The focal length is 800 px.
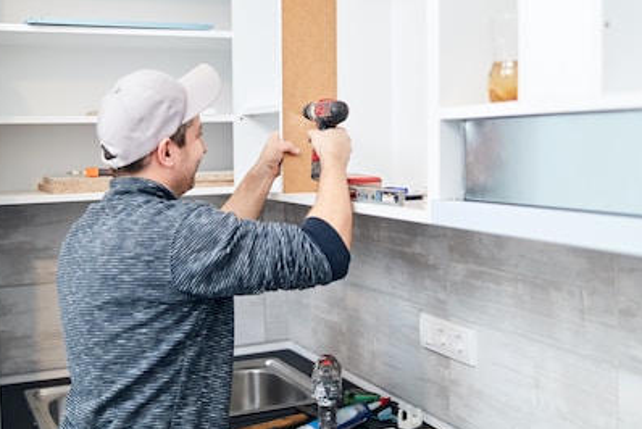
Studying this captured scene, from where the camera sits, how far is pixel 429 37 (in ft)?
4.55

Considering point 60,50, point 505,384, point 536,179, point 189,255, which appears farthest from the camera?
point 60,50

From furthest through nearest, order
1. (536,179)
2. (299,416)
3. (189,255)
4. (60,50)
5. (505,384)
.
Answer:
(60,50), (299,416), (505,384), (189,255), (536,179)

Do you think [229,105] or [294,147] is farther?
[229,105]

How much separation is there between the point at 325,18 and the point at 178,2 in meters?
0.83

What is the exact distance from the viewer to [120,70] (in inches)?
99.4

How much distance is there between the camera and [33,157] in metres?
2.46

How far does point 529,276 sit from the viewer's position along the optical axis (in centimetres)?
167

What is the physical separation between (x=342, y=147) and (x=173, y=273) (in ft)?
1.50

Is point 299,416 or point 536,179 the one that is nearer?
point 536,179

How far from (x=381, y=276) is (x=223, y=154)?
795 millimetres

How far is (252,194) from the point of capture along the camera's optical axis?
6.56 feet

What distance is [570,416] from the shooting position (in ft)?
5.18

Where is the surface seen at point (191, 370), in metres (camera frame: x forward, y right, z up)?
(1.53, -0.25, -0.30)

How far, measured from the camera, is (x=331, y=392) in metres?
1.80

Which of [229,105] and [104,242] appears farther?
[229,105]

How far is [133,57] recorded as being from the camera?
8.33 feet

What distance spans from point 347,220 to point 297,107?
0.50 meters

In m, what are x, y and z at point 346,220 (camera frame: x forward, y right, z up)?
(1.54, 0.05, -0.01)

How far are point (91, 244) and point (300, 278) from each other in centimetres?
41

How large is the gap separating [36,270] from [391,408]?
47.4 inches

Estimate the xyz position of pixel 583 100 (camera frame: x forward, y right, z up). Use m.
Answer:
(1.02, 0.33, 0.14)

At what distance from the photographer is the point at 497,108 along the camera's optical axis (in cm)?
118
